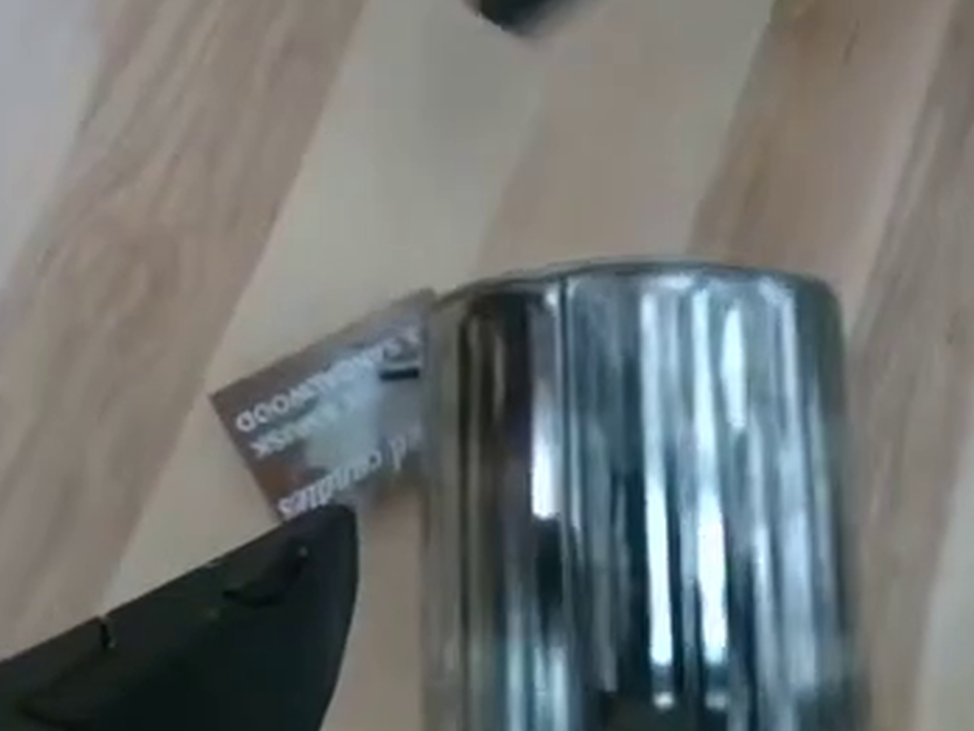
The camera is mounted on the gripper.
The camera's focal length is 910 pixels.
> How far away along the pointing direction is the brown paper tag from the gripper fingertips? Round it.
Around 0.09 m
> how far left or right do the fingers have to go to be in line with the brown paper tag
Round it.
Left by 0.07 m
